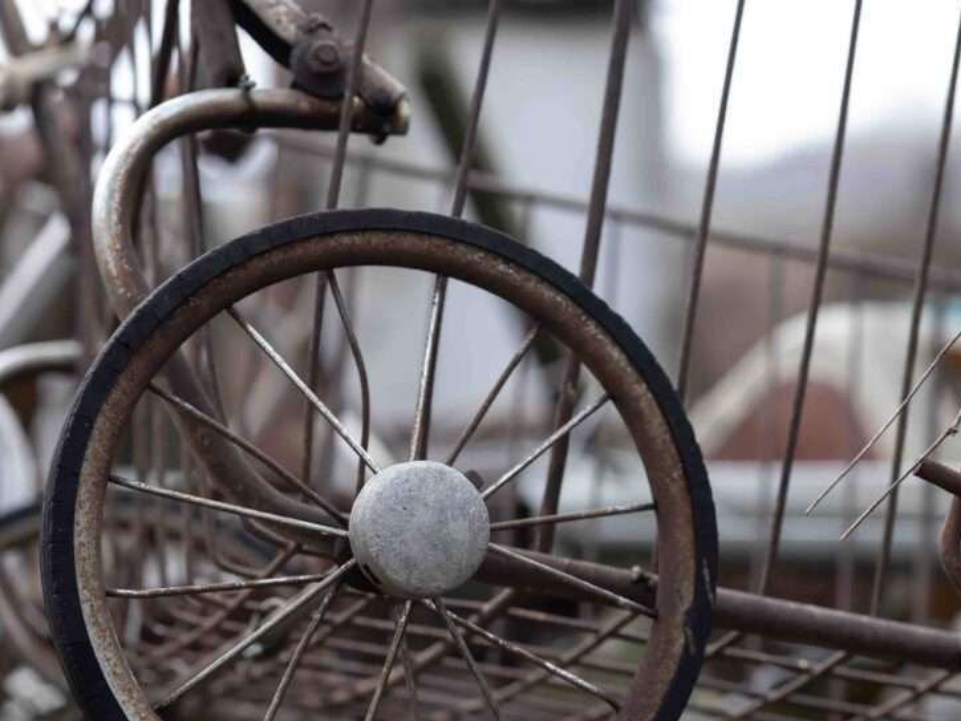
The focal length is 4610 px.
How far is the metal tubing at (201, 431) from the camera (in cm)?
186.7
